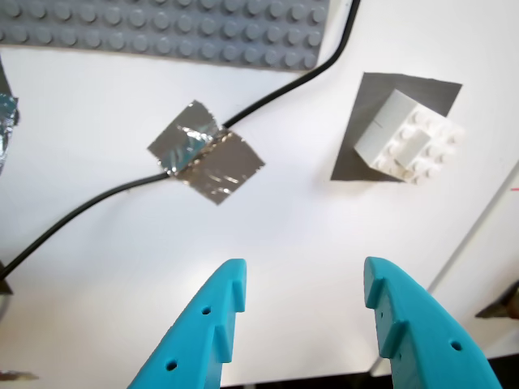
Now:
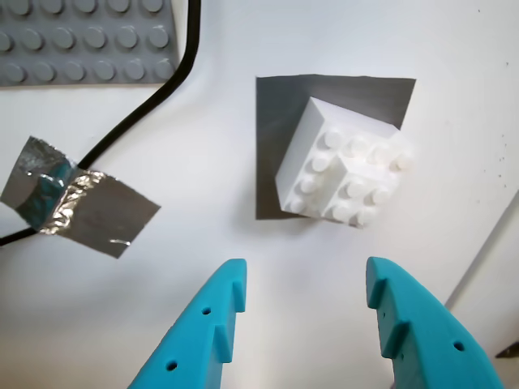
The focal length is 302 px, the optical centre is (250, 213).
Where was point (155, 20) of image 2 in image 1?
[314, 28]
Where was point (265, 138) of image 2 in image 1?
[356, 117]
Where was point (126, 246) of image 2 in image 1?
[228, 195]
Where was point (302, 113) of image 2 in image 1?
[385, 101]
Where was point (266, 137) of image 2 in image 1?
[357, 115]
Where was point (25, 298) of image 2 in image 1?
[133, 235]
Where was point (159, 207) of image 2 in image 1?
[264, 164]
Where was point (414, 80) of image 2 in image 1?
[461, 85]
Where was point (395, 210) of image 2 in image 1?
[429, 180]
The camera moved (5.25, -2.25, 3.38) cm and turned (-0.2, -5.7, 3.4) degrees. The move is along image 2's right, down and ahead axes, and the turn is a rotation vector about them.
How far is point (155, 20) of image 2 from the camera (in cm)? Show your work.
Match in image 1: (314, 28)
Lens distortion: small
Corrected for the turn = (314, 28) rotated by (0.2, 5.7, -3.4) degrees = (335, 17)
Parallax in x = 335 - 155 = 180 px
Pixels from centre = 335 - 250 = 85 px
Depth = (focal length * move right - pixels from centre * move ahead) / parallax = (302 * 5.25 - 85 * 3.38) / 180 = (1585.5 - 287.3) / 180 = 1298.2 / 180 = 7.2 cm
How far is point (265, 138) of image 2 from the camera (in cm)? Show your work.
Match in image 1: (356, 117)
Lens distortion: small
Corrected for the turn = (356, 117) rotated by (0.2, 5.7, -3.4) degrees = (385, 105)
Parallax in x = 385 - 265 = 120 px
Pixels from centre = 385 - 250 = 135 px
Depth = (focal length * move right - pixels from centre * move ahead) / parallax = (302 * 5.25 - 135 * 3.38) / 120 = (1585.5 - 456.3) / 120 = 1129.2 / 120 = 9.4 cm
